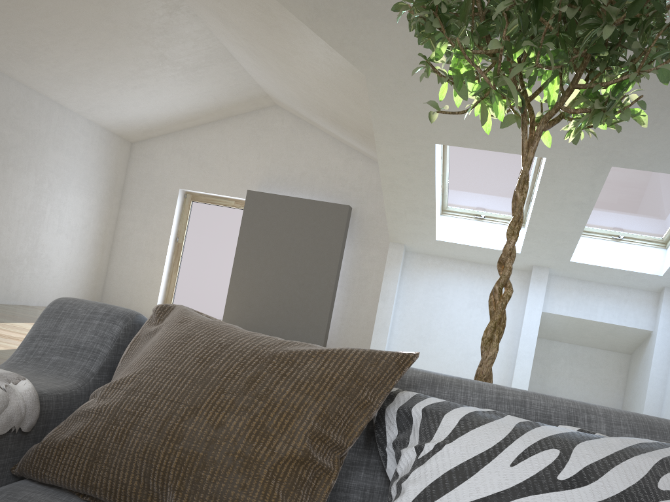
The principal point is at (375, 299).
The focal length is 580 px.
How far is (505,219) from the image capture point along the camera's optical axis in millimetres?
7153

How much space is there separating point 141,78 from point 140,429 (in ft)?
25.8

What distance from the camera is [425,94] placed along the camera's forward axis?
504cm

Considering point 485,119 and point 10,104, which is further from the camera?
point 10,104

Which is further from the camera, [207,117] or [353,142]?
[207,117]

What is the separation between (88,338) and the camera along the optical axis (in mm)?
1168

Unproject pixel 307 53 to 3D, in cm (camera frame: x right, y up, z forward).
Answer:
(-63, 229, 541)

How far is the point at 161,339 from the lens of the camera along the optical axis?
3.36 feet

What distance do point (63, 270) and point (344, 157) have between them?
445 cm

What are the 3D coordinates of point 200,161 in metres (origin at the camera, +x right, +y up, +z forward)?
(-2.78, 2.19, 9.26)

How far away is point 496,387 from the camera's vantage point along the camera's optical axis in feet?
3.56

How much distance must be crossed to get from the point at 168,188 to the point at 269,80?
284cm

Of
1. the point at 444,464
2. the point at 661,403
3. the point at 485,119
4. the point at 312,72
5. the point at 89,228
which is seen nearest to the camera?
the point at 444,464

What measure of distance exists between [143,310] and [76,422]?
353 inches

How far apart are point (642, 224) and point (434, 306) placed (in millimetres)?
2654

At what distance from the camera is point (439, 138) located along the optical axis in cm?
553

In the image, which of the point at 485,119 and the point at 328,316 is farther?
the point at 328,316

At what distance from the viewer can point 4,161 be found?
715 centimetres

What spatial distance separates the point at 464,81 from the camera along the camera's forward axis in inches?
61.0

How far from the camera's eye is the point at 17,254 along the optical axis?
25.0 feet

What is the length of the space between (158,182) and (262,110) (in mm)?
2044

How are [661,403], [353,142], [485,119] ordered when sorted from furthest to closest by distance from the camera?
1. [353,142]
2. [661,403]
3. [485,119]

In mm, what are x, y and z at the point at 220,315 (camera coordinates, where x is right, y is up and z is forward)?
(-2478, -260, 9280)
